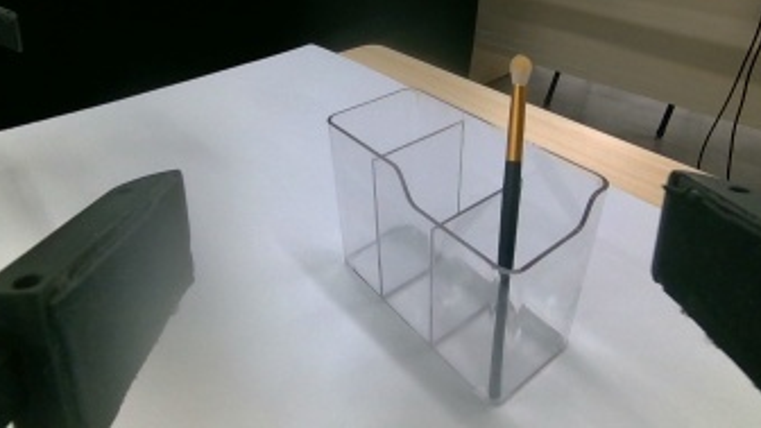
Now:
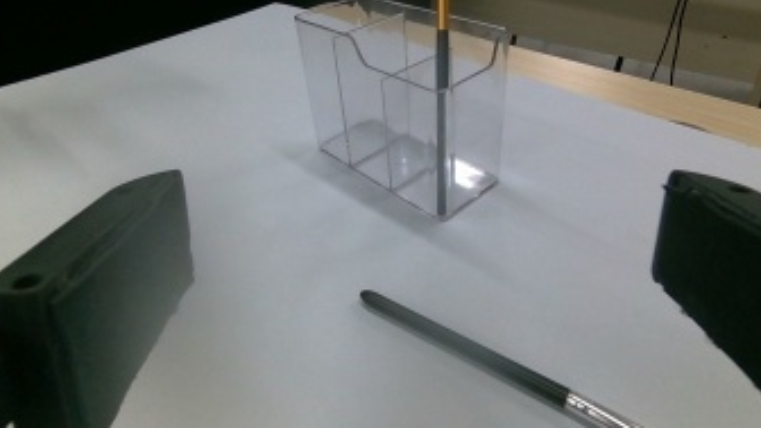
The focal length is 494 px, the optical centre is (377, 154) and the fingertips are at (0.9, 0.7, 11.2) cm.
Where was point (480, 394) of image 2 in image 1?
out of view
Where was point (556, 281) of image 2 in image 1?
out of view
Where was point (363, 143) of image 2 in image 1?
[398, 261]
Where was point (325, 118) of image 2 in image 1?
[353, 220]
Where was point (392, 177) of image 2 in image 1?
[433, 323]
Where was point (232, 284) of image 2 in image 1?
out of view
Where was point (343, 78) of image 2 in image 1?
[380, 197]
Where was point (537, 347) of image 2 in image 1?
out of view
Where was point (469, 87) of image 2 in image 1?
[548, 258]
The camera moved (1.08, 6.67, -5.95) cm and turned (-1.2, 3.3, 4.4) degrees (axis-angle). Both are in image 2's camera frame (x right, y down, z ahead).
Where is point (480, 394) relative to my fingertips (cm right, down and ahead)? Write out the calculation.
Match in image 1: out of view, so can't triangulate
Depth ≈ 19.8 cm
Right of the camera = (x − centre x) × depth / focal length = (480 − 377) × 19.8 / 494 = 4.1 cm
Down from the camera = (y − centre y) × depth / focal length = (394 − 154) × 19.8 / 494 = 9.6 cm
Offset = (right, down, depth) − fingertips = (4.1, 9.6, 19.8) − (0.9, 0.7, 11.2) = (3.2, 8.9, 8.6) cm
Would the fingertips close on that exact spot? no
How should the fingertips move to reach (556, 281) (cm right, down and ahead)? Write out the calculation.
Match in image 1: out of view, so can't triangulate
Depth ≈ 24.4 cm
Right of the camera = (x − centre x) × depth / focal length = (556 − 377) × 24.4 / 494 = 8.8 cm
Down from the camera = (y − centre y) × depth / focal length = (281 − 154) × 24.4 / 494 = 6.3 cm
Offset = (right, down, depth) − fingertips = (8.8, 6.3, 24.4) − (0.9, 0.7, 11.2) = (7.9, 5.6, 13.2) cm
Would the fingertips close on that exact spot? no
